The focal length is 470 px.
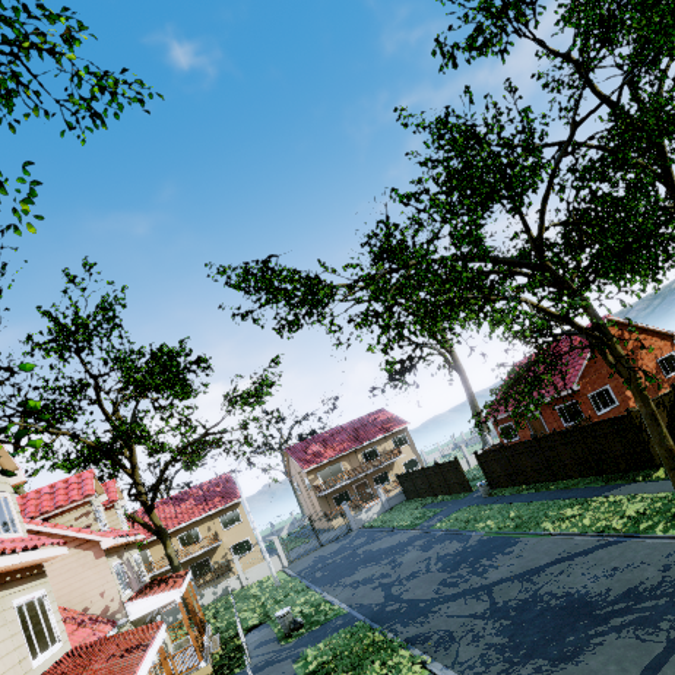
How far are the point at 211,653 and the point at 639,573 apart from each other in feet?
58.7

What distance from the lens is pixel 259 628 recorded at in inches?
845

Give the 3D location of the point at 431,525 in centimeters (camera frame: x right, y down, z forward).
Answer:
(572, 1130, 2655)

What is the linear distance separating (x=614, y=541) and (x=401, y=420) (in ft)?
138

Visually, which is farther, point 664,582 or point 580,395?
point 580,395

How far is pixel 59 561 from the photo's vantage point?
18.0 meters

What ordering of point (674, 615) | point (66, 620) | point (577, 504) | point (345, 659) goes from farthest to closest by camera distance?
point (577, 504)
point (66, 620)
point (345, 659)
point (674, 615)

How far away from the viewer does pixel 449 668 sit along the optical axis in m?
10.3

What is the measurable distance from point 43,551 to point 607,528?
617 inches

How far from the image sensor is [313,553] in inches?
1448

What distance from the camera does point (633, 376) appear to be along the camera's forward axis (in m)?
13.1

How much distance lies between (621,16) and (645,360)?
23917mm

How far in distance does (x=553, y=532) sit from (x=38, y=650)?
50.4 feet

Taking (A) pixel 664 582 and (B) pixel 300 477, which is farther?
(B) pixel 300 477

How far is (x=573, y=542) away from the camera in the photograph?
46.5ft

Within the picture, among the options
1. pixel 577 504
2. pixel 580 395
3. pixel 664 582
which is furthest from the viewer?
pixel 580 395

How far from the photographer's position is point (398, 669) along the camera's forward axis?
11120mm

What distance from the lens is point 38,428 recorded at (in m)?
27.4

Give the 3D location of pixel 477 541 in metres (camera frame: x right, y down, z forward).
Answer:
(6.18, 9.00, 19.26)

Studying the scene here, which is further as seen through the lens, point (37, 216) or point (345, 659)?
point (345, 659)

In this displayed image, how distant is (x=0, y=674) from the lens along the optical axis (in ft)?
26.7

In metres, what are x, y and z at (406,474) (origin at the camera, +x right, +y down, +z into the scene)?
(6.16, 11.96, 39.06)

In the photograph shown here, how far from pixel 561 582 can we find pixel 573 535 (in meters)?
3.56
